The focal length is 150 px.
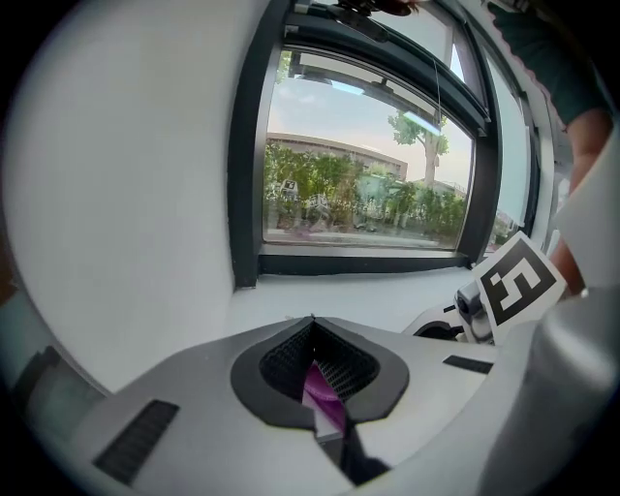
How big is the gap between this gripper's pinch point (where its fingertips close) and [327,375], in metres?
0.046

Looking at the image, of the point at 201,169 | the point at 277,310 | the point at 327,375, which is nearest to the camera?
the point at 327,375

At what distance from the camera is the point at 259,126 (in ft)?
0.647

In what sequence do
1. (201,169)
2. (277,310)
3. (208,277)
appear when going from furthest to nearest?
(277,310) → (208,277) → (201,169)

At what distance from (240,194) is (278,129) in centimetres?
24.0

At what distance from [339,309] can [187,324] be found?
23.6cm

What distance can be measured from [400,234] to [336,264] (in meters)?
0.297

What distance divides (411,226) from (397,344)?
1.784 ft

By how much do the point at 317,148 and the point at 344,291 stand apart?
369 millimetres

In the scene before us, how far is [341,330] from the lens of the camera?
0.081 metres

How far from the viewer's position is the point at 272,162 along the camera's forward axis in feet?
1.121

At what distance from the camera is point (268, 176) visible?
35.3 centimetres

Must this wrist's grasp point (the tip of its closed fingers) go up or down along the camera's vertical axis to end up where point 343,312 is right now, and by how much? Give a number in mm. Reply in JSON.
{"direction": "down", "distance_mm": 69}

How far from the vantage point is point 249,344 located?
0.065m

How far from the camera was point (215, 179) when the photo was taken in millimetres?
173

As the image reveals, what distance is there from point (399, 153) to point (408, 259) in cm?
34.0

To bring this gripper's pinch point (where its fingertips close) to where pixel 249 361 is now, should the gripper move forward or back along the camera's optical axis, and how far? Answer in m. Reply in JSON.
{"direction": "back", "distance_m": 0.059}

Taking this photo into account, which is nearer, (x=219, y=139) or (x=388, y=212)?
(x=219, y=139)

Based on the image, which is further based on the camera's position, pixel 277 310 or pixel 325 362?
pixel 277 310

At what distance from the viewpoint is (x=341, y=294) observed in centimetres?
30.6

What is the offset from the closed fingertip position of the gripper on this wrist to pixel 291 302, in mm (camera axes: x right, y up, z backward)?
(-47, -52, -156)

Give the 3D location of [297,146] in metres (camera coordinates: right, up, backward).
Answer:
(-0.036, 0.264, -0.340)

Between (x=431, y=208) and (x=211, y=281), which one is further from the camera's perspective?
(x=431, y=208)

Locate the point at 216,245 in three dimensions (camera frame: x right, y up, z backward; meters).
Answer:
(-0.141, 0.002, -0.195)

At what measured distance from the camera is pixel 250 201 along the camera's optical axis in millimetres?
227

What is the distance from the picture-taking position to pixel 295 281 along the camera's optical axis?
1.082 ft

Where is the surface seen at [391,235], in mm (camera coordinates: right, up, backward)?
(280, 39, -474)
